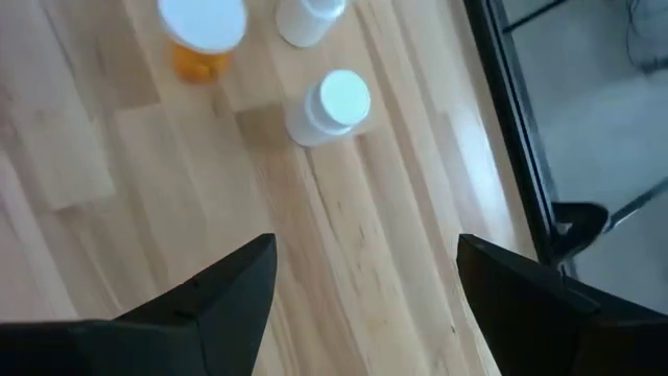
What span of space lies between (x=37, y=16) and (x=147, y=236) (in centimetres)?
14.9

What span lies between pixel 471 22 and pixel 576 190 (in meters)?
1.768

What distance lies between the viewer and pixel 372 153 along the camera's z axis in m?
0.302

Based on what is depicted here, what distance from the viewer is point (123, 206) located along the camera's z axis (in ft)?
0.713

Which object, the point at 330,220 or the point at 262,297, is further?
the point at 330,220

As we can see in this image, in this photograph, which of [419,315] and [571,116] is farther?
[571,116]

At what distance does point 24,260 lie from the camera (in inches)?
7.65

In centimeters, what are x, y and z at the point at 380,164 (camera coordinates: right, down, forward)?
(3.6, -2.2, 30.5)

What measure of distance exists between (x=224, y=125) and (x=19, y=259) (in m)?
0.144

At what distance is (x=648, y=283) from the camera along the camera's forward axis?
204.3cm

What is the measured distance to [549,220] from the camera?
1.256 ft

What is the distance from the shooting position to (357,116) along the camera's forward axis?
217mm

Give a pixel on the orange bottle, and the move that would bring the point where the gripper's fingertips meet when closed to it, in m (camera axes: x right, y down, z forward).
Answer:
(204,30), offset (-0.085, -0.104, 0.073)

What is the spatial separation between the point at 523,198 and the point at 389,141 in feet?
0.619

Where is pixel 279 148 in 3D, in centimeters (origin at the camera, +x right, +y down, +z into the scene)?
(-4.8, -3.1, 26.5)

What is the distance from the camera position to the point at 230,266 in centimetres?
8.0

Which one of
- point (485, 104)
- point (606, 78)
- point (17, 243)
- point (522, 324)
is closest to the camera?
point (522, 324)

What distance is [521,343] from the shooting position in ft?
0.249
